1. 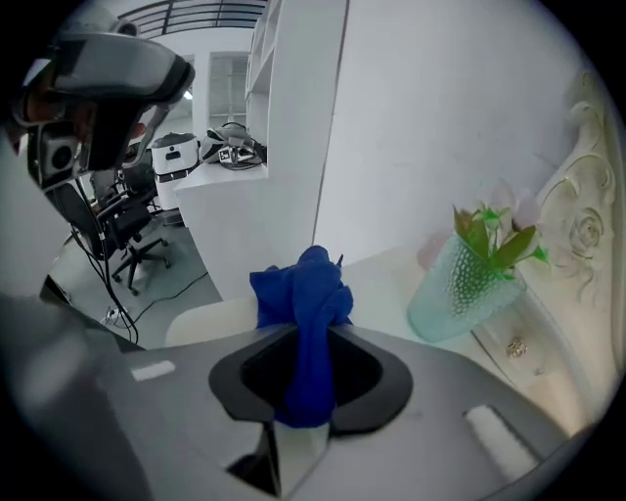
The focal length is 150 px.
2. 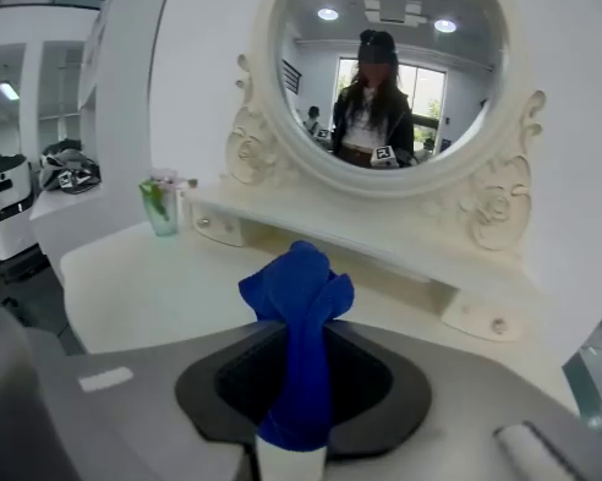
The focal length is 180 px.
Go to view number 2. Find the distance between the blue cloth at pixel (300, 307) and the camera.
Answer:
10.4 cm
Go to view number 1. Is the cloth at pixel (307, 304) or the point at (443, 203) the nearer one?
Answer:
the cloth at pixel (307, 304)
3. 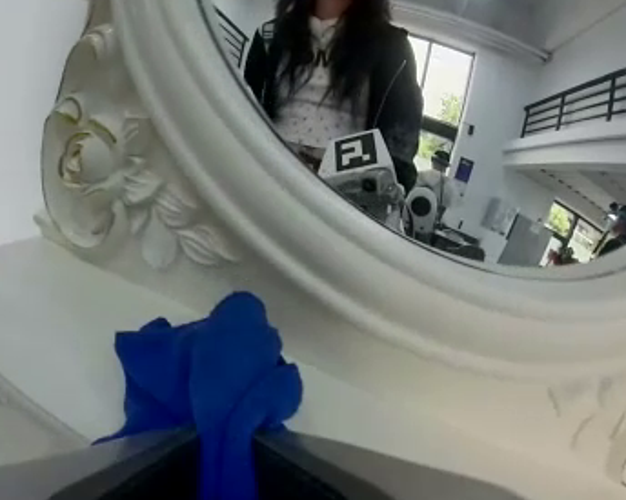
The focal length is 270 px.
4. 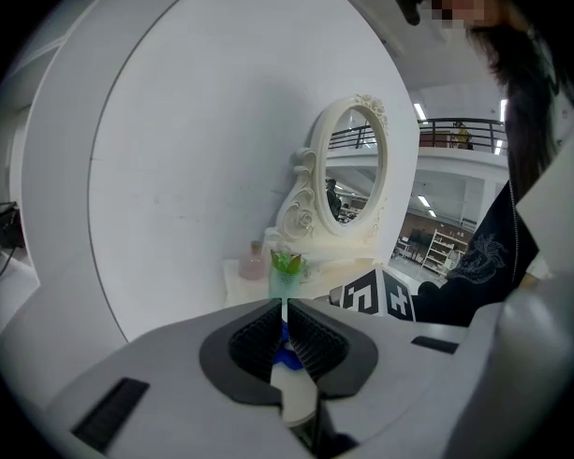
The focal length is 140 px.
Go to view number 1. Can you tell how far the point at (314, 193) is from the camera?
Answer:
66.4 cm
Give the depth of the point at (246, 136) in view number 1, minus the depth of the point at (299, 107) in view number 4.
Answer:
21.5 cm
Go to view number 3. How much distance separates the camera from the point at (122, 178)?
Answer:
16.3 cm
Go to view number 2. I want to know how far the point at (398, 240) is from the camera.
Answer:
29.2 cm
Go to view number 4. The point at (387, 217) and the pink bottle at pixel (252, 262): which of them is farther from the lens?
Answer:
the point at (387, 217)
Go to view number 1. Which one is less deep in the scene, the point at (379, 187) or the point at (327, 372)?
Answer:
the point at (327, 372)
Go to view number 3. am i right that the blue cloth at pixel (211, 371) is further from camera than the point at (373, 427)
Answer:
no
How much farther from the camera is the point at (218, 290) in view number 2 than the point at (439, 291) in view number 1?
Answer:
17.1 cm
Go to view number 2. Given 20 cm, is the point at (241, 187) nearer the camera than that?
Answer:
no
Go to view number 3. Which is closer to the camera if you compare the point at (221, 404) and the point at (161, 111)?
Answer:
the point at (221, 404)
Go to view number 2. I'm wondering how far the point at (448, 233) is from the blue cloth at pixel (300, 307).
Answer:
32.9 cm
